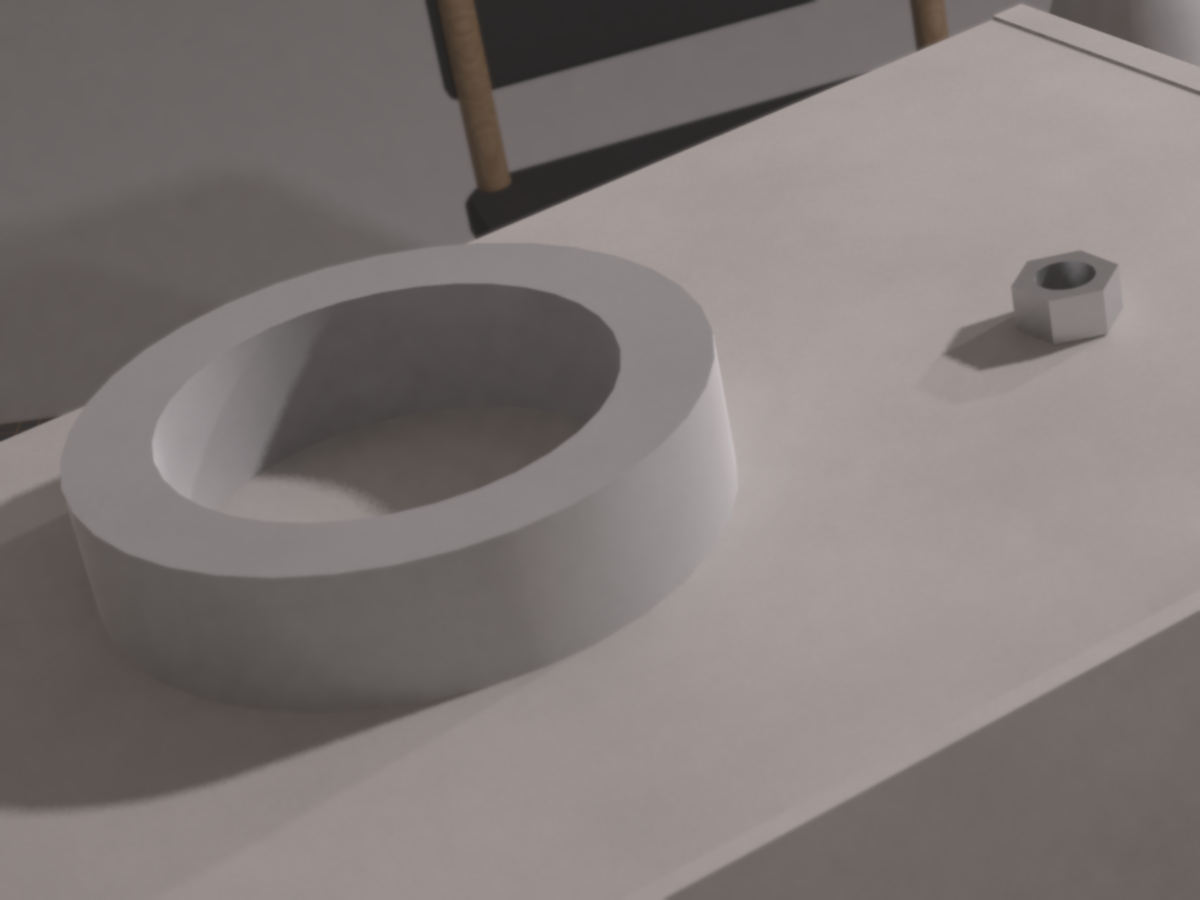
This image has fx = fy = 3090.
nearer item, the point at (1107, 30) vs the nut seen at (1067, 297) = The nut seen at (1067, 297).
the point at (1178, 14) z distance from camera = 1019mm.
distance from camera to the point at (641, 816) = 423mm.
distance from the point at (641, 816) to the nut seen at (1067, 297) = 138mm.
